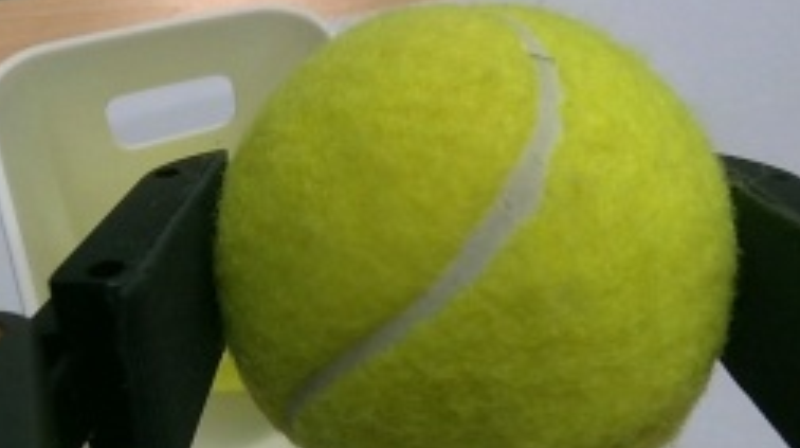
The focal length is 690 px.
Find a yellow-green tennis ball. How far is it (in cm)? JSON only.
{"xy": [477, 246], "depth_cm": 7.3}
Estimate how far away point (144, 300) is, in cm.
7.5
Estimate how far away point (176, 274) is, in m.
0.085
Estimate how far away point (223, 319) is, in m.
0.097
